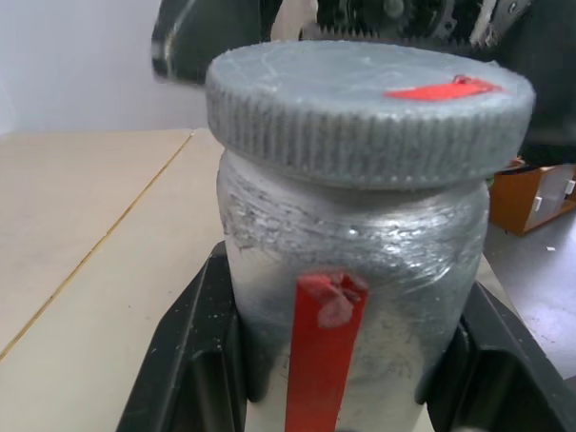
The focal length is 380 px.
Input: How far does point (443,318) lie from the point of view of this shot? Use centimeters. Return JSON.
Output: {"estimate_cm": 5.9}
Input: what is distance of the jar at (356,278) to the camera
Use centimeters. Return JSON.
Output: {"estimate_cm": 5.3}
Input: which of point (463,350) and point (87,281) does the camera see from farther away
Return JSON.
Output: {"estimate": "point (87,281)"}
